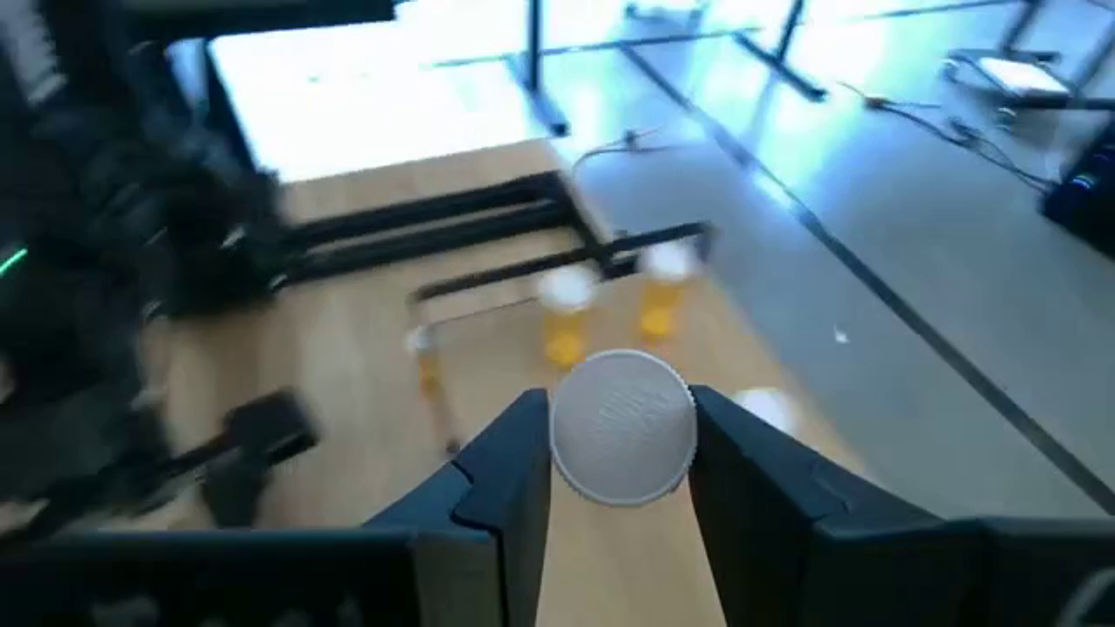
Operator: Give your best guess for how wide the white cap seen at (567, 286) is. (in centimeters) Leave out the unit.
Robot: 3.1
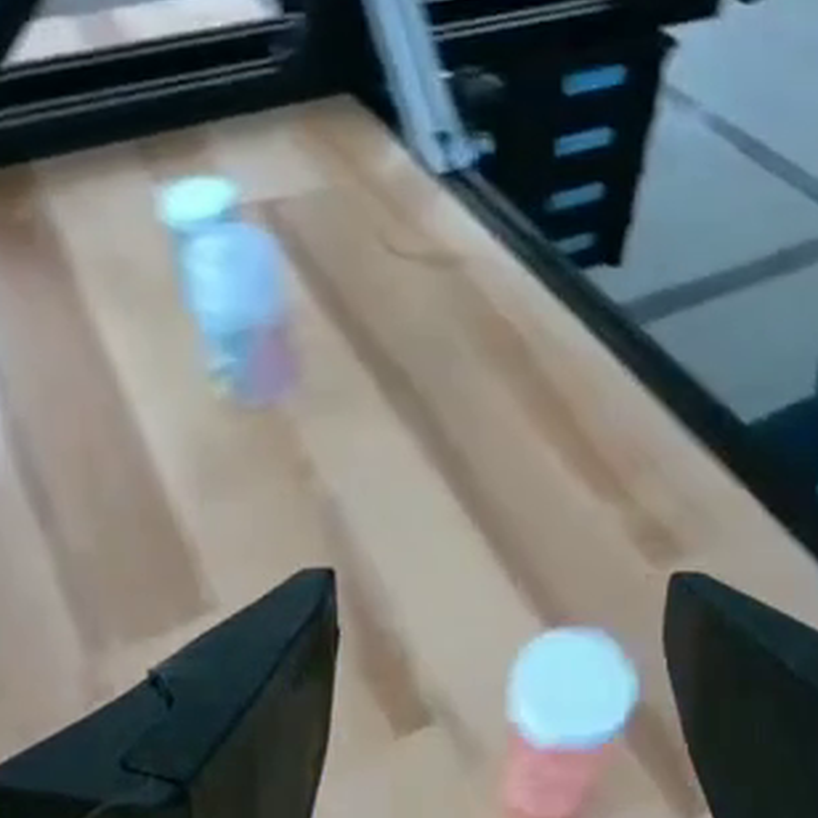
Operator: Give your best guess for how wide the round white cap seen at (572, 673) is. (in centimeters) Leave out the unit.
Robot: 2.7
